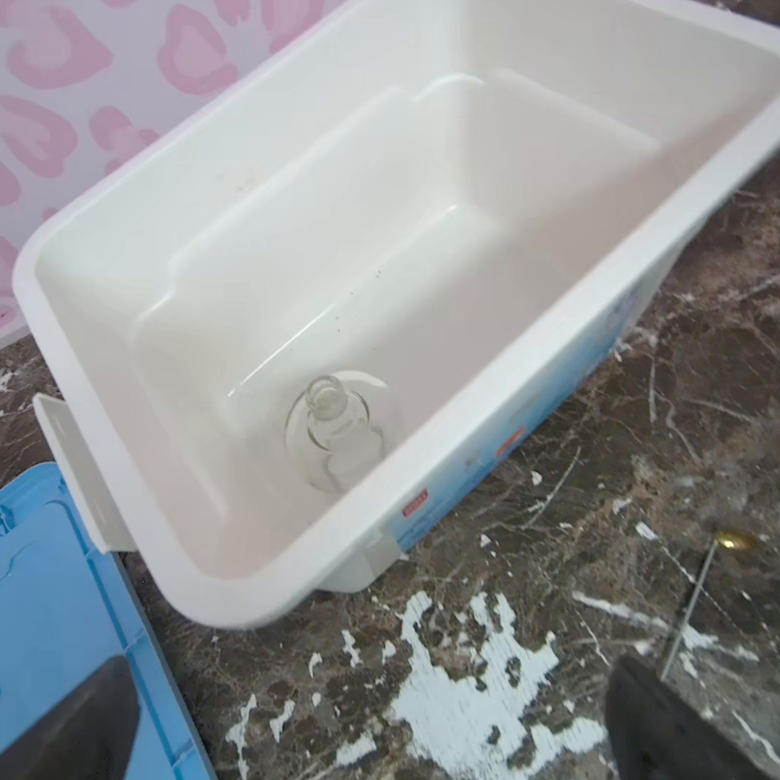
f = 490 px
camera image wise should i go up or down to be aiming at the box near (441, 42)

Up.

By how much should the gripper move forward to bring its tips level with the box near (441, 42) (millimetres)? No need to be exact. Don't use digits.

Three hundred thirty-seven millimetres.

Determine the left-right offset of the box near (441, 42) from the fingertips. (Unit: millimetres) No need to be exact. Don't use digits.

Fifty-six millimetres right.

